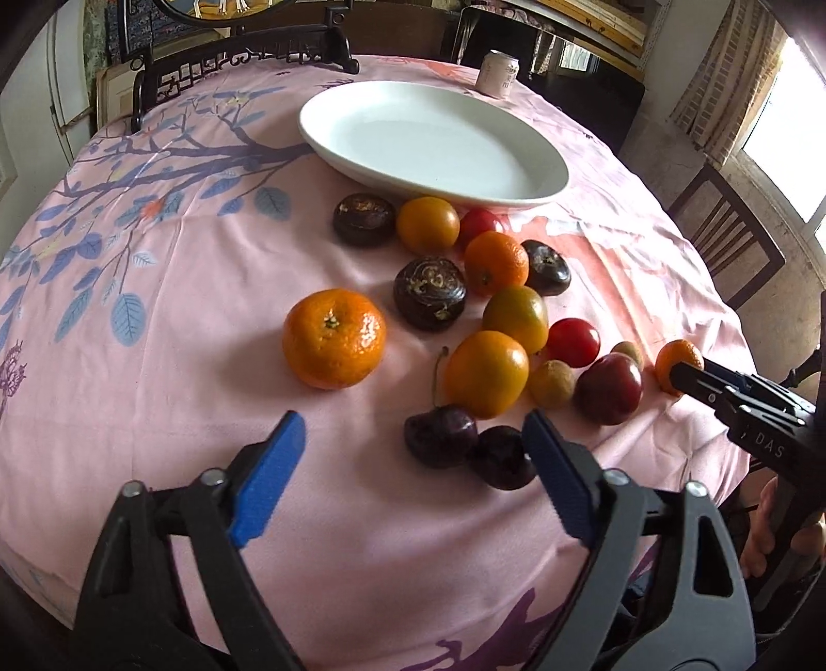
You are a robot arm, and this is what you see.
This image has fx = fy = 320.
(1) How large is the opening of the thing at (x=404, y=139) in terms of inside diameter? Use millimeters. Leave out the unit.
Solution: 244
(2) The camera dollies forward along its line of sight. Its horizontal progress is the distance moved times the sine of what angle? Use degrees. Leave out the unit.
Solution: 33
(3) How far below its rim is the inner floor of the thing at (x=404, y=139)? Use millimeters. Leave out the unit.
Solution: 29
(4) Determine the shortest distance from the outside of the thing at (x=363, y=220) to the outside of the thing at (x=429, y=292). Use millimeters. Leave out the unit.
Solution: 31
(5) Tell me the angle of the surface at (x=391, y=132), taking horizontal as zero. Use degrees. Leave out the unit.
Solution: 2
